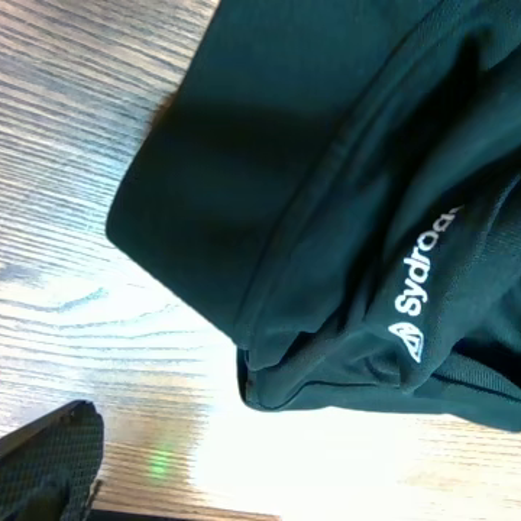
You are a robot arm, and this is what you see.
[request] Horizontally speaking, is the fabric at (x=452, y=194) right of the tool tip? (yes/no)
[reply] yes
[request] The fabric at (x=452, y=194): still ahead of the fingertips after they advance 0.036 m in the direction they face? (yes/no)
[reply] yes
